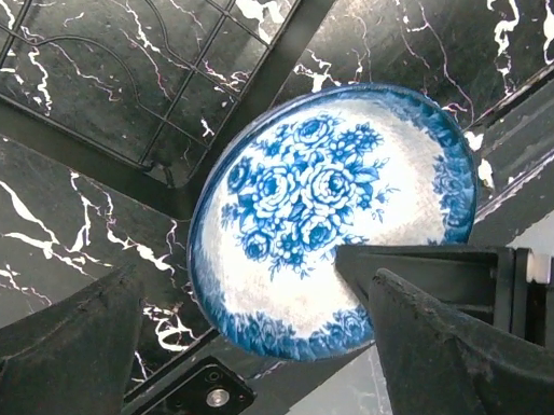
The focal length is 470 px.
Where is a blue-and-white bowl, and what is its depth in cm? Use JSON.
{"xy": [345, 170], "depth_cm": 20.9}
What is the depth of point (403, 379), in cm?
11.0
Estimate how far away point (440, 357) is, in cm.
8.8
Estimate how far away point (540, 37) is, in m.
0.347
